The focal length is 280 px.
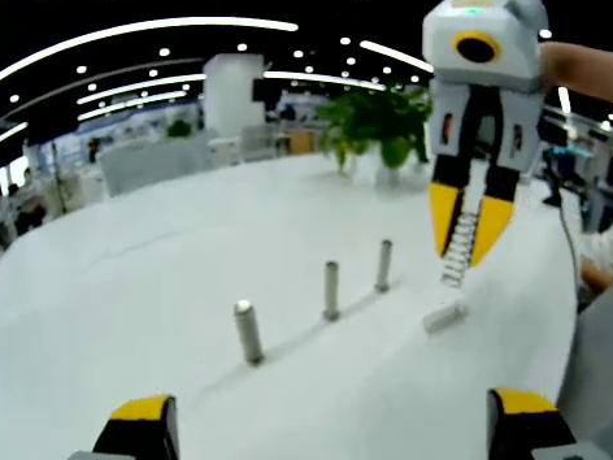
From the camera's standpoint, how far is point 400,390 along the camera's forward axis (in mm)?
169

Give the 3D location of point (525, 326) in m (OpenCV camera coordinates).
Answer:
(0.231, 0.094, 0.210)

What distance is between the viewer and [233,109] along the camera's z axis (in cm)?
446.3

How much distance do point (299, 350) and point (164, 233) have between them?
381 millimetres

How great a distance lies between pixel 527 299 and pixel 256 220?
453 millimetres

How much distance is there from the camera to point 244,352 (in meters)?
0.198

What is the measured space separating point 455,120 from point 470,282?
0.220 metres

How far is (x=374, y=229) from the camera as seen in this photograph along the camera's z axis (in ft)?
1.471

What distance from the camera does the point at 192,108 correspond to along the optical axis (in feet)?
16.236

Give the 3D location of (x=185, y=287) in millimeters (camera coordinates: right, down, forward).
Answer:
(-148, 66, 307)

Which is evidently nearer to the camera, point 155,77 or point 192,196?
point 192,196

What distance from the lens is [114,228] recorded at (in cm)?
53.2

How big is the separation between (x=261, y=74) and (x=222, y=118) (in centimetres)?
107.2

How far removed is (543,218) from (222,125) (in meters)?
4.841

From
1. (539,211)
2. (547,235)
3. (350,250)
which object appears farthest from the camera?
(539,211)

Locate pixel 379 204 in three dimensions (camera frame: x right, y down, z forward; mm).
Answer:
(154, -56, 571)

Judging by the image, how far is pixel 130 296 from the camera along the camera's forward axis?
289 millimetres

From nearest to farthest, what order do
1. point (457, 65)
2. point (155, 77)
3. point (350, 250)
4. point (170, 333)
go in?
point (457, 65)
point (170, 333)
point (350, 250)
point (155, 77)

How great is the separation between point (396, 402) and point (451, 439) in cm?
5.0

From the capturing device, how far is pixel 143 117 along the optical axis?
4501 mm

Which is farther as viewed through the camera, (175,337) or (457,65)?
(175,337)

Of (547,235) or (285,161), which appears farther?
(285,161)

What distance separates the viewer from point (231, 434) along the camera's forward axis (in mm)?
141
